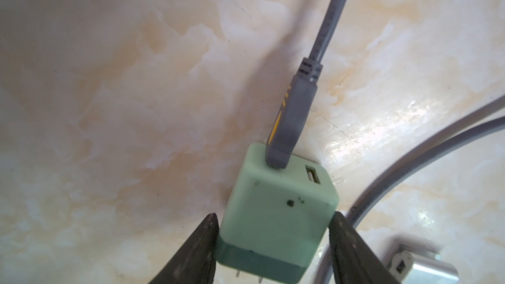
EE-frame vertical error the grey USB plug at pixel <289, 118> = 2.2 inches up
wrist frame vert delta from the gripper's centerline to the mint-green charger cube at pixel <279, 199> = 1.2 inches up
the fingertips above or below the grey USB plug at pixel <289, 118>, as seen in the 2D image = below
